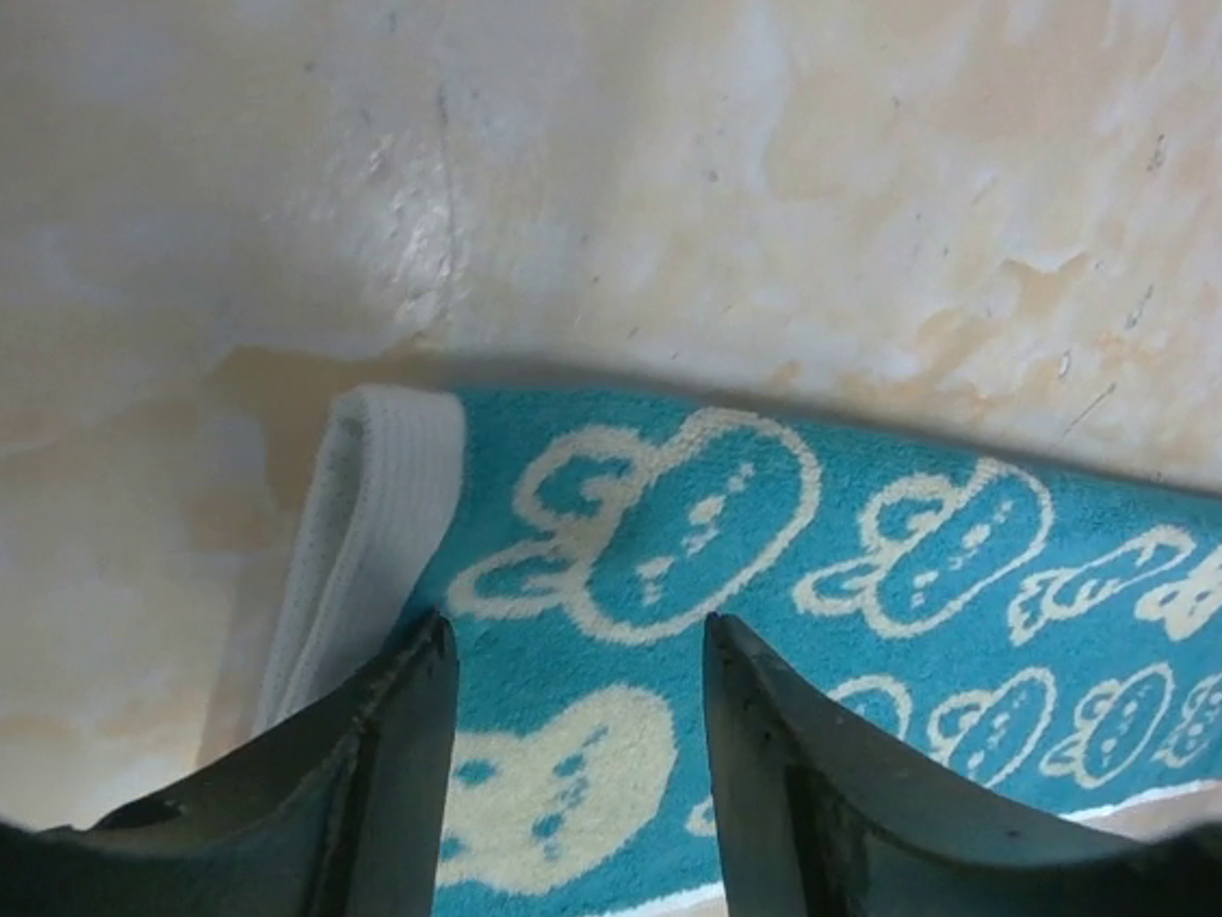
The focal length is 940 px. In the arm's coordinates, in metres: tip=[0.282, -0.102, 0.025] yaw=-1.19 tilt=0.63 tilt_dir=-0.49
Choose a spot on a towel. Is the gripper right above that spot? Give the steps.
Towel: at (1080, 625)
Spot straight below the gripper: (548, 607)
Offset right in the image ≈ 0.173 m
Offset up in the image ≈ -0.065 m
Image right, in the arm's axes = (cos(yaw), sin(yaw)) = (cos(-1.19), sin(-1.19)) = (0.372, -0.928)
Image up, in the arm's axes = (-sin(yaw), cos(yaw)) = (0.928, 0.372)
Move = offset right × image right + offset up × image up = 0.173 × (0.372, -0.928) + (-0.065) × (0.928, 0.372) = (0.004, -0.185) m
Target = tip + move = (0.282, -0.102) + (0.004, -0.185) = (0.286, -0.287) m
Length of the move = √(0.004² + (-0.185)²) = 0.185 m
Lined up (within 0.02 m)? 0.185 ≥ 0.02, so no
